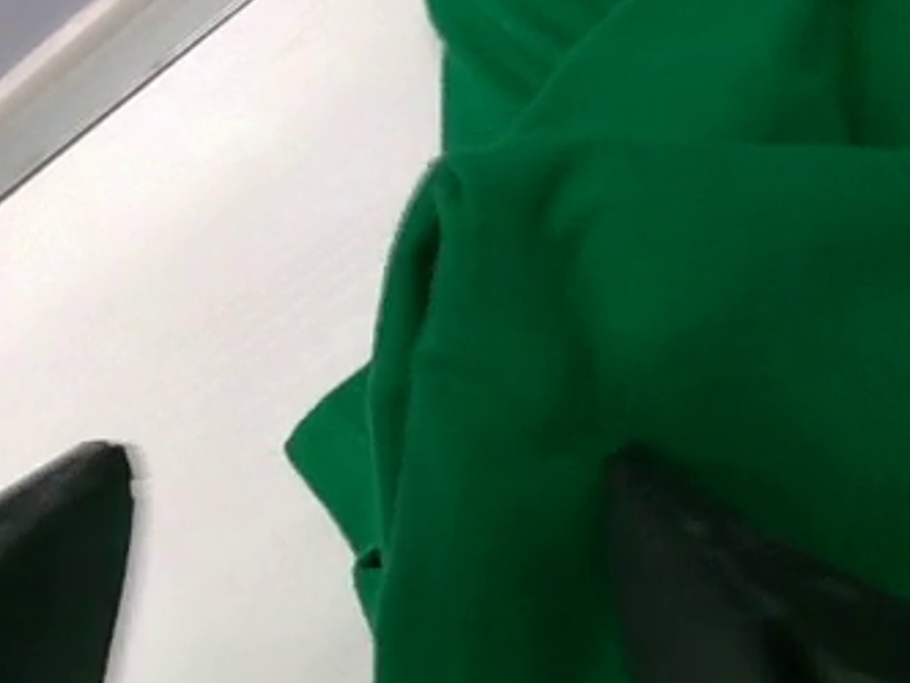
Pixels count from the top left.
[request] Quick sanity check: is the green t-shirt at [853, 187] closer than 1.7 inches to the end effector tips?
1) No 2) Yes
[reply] 1
